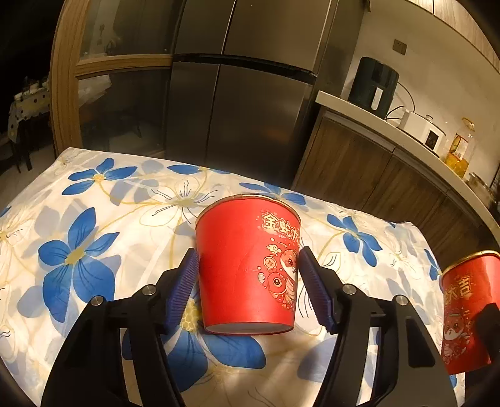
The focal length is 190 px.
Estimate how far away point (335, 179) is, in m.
0.707
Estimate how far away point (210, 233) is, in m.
0.123
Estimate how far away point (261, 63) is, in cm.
52.4
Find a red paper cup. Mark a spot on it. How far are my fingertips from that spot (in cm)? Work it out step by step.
Where the fingertips would meet: at (248, 255), depth: about 13.1 cm
Red paper cup: at (247, 236), depth: about 11.2 cm
Ahead = object depth - fingertip depth = 11.2 - 13.1 = -1.9 cm
Right of the fingertips: about -0.1 cm
Down from the fingertips: about -1.6 cm
Total distance = sqrt(ahead^2 + right^2 + down^2) = sqrt((-1.9)^2 + (-0.1)^2 + (-1.6)^2) = 2.5 cm
